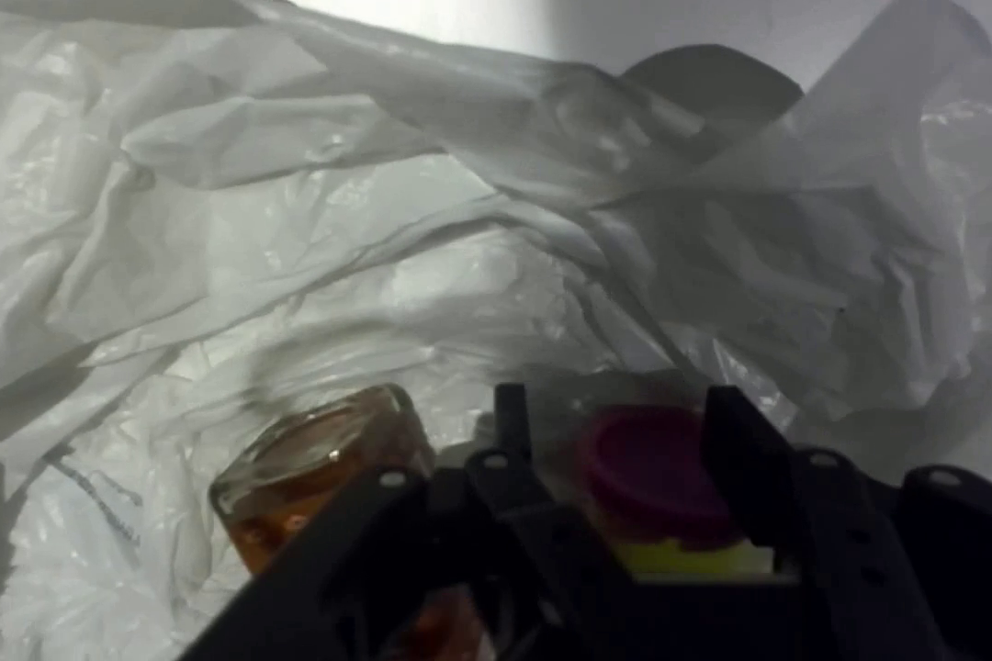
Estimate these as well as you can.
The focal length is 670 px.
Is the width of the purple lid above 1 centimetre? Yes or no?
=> Yes.
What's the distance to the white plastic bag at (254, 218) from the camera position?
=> 17.7 centimetres.
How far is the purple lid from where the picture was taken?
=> 16.1 centimetres.
